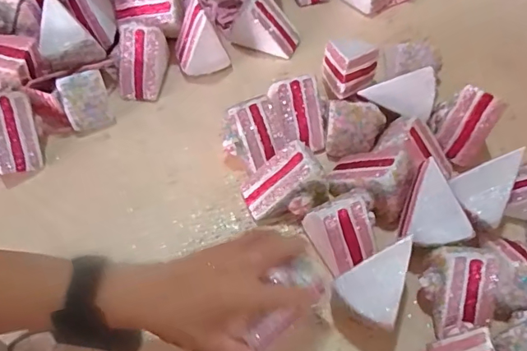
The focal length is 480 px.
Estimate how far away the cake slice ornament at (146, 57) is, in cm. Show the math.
Edge pixels: (144, 24), (139, 101)
Actual size ≈ 10.0 cm
Size in pixels = sqrt((144 - 139)^2 + (101 - 24)^2) = 77 px
Depth = focal length * actual size / size in pixels = 480 * 10.0 / 77 = 62.3 cm
